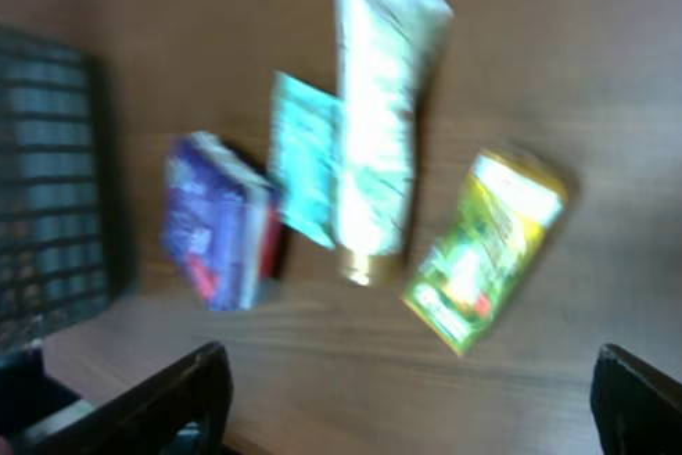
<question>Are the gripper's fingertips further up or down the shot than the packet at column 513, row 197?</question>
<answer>Down.</answer>
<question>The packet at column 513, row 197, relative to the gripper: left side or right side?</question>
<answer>right</answer>
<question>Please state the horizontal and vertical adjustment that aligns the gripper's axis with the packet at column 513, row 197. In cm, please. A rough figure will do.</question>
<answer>6 to the right, 4 down</answer>
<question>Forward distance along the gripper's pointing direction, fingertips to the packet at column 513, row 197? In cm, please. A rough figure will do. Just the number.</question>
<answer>18</answer>
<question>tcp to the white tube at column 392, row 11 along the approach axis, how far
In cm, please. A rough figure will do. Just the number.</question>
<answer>25</answer>
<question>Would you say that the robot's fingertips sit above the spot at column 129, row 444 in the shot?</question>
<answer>Yep.</answer>
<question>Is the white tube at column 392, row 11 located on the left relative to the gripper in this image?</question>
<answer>Yep.</answer>
